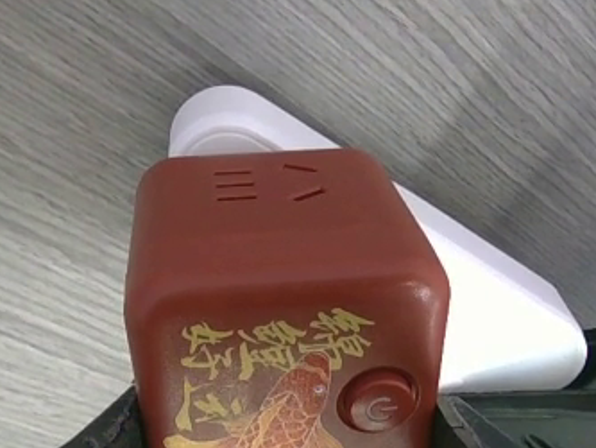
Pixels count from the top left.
what's the forward distance to the white rounded-triangular plastic socket block at 514,337 from the fingertips along the approach axis
(in cm) Use a full sentence. Answer: Measured along the approach axis, the fingertips are short of the white rounded-triangular plastic socket block at 514,337 by 4.3 centimetres.
Estimate how far the white rounded-triangular plastic socket block at 514,337 sits to the left or right of the gripper tips. (in cm) Use a full sentence. Answer: Taken left-right from the claw, the white rounded-triangular plastic socket block at 514,337 is located 6.1 centimetres right.
